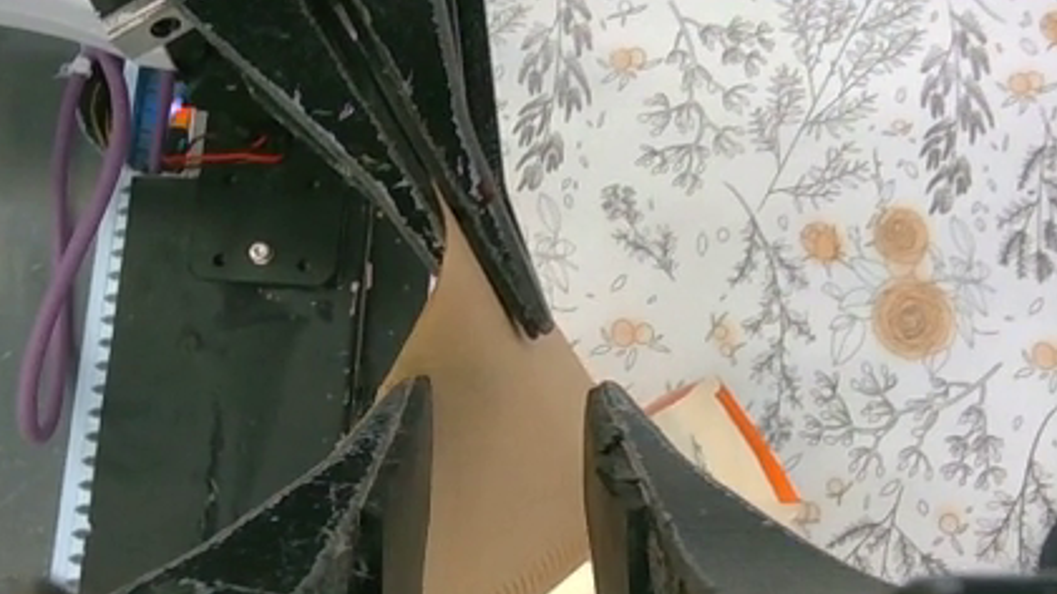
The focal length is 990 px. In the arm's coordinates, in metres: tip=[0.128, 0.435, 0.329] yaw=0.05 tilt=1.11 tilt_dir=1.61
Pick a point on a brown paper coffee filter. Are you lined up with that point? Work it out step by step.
Brown paper coffee filter: pixel (509, 391)
Where the gripper would land if lowered straight down: (503, 415)
Gap right in the picture ≈ 0.000 m
Gap up in the picture ≈ 0.004 m
Picture right, in the arm's axes = (cos(yaw), sin(yaw)) = (cos(0.05), sin(0.05)) = (0.999, 0.050)
Picture up, in the arm's axes = (-sin(yaw), cos(yaw)) = (-0.050, 0.999)
Move = gap right × picture right + gap up × picture up = 0.000 × (0.999, 0.050) + 0.004 × (-0.050, 0.999) = (0.000, 0.004) m
Goal = tip + move = (0.128, 0.435) + (0.000, 0.004) = (0.128, 0.439) m
Length of the move = √(0.000² + 0.004²) = 0.004 m
Lined up (within 0.02 m)? 0.004 < 0.02, so yes
